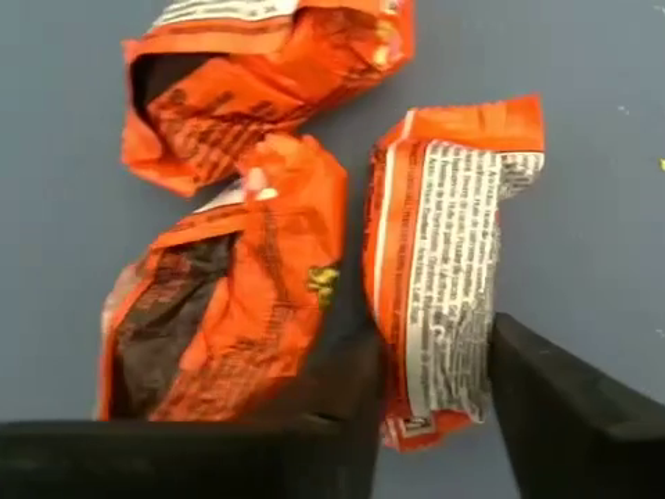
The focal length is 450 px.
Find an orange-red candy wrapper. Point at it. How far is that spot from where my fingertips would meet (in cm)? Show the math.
Where the fingertips would meet: pixel (442, 328), depth: about 10.9 cm
Orange-red candy wrapper: pixel (459, 158), depth: about 8.6 cm
Forward = object depth - fingertip depth = 8.6 - 10.9 = -2.3 cm
Right of the fingertips: about 0.1 cm
Down from the fingertips: about -3.6 cm
Total distance = sqrt(forward^2 + right^2 + down^2) = sqrt((-2.3)^2 + 0.1^2 + (-3.6)^2) = 4.3 cm
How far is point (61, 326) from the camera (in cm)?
9.8
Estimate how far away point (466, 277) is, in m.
0.086
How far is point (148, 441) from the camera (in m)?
0.034
